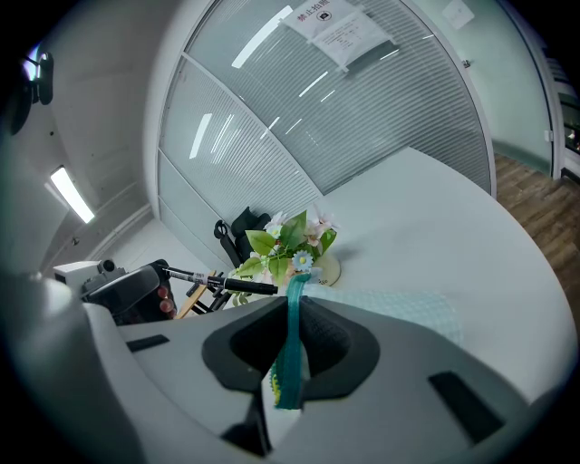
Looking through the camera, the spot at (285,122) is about 0.68 m away.
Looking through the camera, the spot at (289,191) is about 0.95 m away.
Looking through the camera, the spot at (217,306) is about 0.92 m away.
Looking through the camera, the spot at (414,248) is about 0.21 m away.
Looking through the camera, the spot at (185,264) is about 2.60 m away.
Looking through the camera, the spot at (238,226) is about 1.20 m away.
